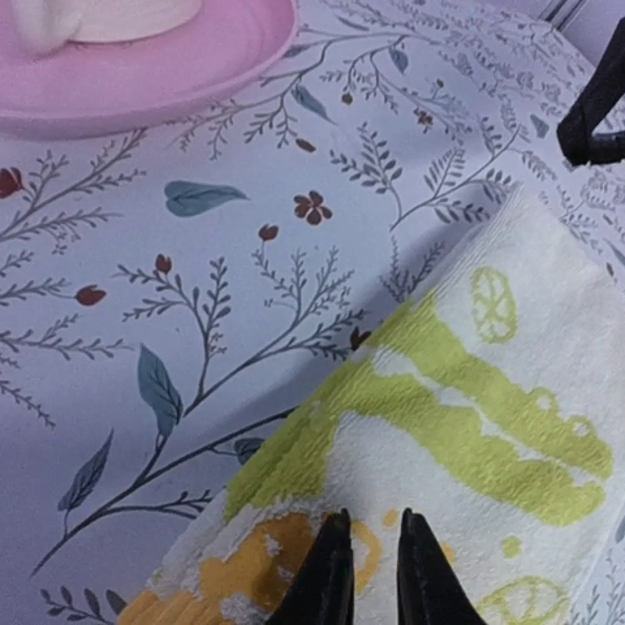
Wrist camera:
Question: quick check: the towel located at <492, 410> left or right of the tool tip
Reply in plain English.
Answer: The towel located at <492, 410> is positioned to the gripper's right.

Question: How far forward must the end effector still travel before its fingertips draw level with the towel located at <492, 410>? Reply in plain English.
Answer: Counting only the direction the gripper points, the towel located at <492, 410> is ahead of the jaw tips by 0.059 m.

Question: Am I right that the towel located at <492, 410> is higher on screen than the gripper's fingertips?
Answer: Yes.

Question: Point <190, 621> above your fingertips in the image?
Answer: No.

